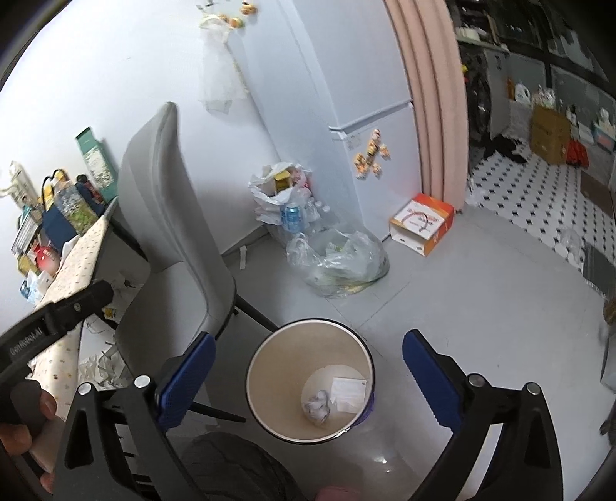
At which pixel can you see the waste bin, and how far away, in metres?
[269,369], 0.467 metres

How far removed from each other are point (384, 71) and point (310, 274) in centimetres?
83.9

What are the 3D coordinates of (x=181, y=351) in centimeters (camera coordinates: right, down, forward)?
(-29.9, 20.6, 47.6)

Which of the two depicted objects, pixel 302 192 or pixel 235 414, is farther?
pixel 302 192

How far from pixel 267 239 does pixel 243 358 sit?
711mm

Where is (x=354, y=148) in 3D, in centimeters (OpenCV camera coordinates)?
(15.7, -38.8, 71.6)

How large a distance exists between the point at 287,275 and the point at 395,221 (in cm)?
56.3

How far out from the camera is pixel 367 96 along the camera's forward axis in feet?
2.076

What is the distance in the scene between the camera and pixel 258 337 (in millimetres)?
955

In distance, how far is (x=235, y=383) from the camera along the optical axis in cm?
84.1

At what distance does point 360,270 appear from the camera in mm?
822

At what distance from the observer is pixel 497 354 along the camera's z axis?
583 millimetres

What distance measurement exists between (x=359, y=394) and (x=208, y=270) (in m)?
0.473

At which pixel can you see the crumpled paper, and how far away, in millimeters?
[318,404], 528 millimeters

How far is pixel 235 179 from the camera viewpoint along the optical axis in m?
1.106

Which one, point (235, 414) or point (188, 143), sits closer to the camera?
point (235, 414)

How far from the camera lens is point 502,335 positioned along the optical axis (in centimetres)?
61.4

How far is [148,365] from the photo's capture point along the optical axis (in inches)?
18.83

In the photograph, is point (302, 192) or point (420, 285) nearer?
point (420, 285)
